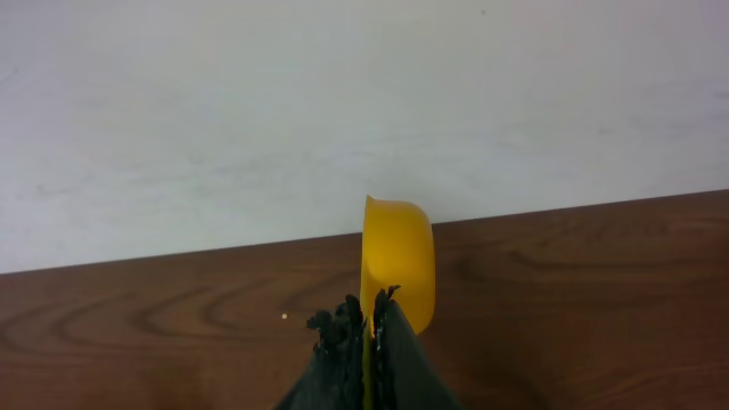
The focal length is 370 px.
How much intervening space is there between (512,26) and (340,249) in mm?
343

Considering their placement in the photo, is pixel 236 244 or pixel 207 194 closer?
pixel 207 194

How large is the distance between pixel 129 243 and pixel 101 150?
0.534 ft

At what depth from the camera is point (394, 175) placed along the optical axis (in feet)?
1.564

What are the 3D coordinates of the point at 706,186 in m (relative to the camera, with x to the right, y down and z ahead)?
(0.495, -0.024, 0.524)

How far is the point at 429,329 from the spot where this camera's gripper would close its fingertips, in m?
0.360

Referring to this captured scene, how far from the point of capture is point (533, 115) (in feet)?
1.415

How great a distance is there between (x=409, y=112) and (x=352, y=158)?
0.292 feet

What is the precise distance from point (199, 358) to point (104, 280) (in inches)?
8.83

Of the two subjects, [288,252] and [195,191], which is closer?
[195,191]

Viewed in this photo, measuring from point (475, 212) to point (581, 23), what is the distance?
26.0 cm

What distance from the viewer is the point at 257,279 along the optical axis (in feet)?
1.661

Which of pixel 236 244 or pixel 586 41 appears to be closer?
pixel 586 41

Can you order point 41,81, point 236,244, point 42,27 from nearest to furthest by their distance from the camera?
point 42,27 → point 41,81 → point 236,244

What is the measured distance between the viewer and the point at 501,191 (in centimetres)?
50.7

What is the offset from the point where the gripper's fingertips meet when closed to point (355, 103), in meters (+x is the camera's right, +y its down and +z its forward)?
(-0.005, -0.144, 0.312)

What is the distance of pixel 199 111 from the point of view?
0.400m

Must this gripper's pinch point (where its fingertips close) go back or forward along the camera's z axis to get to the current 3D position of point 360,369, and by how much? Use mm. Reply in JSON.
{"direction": "back", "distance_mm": 27}

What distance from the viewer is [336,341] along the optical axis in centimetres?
7.8

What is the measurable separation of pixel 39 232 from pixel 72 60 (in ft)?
0.939

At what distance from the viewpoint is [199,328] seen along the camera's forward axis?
464mm

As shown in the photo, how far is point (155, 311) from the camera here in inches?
19.29

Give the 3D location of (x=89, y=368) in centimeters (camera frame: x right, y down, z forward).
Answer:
(-32.9, 20.1, 44.3)

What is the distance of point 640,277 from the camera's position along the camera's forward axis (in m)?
0.443

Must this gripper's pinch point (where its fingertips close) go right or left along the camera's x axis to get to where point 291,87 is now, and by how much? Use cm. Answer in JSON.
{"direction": "left", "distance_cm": 7.4}

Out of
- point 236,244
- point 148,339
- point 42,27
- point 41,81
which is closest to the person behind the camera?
point 42,27

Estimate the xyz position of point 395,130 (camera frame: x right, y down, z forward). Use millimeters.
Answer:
(41, -85, 433)
